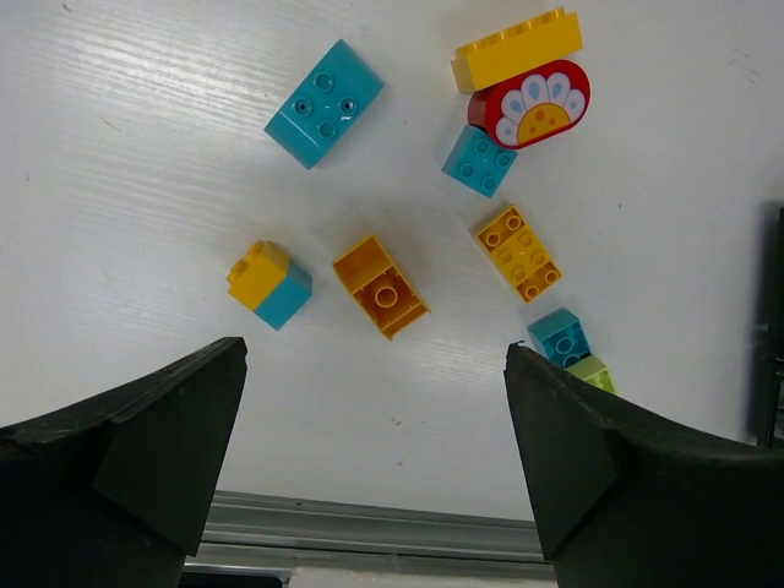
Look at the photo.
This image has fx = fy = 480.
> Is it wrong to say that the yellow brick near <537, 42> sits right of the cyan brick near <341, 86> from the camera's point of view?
no
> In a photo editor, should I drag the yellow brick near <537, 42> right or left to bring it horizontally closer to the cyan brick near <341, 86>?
left
